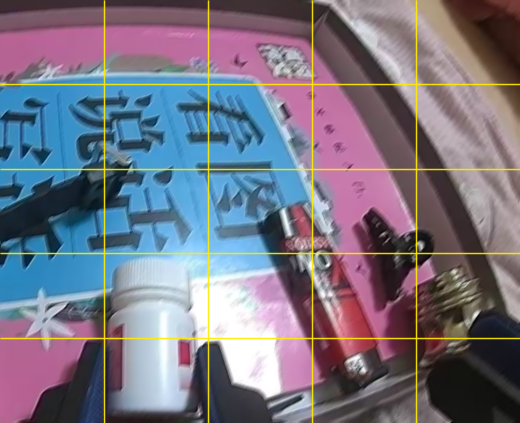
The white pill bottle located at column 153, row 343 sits 4.2 inches from the camera.
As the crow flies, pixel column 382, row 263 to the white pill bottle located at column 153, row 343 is 4.6 inches.
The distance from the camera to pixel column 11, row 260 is 4.9 inches.
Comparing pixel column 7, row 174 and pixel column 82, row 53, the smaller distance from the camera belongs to pixel column 7, row 174.
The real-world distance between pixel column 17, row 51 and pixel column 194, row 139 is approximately 4.2 inches.
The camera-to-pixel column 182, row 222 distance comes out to 6.3 inches.
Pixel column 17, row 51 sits 7.0 inches from the camera.
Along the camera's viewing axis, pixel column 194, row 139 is 7.3 inches out.
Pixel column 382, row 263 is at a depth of 7.3 inches.
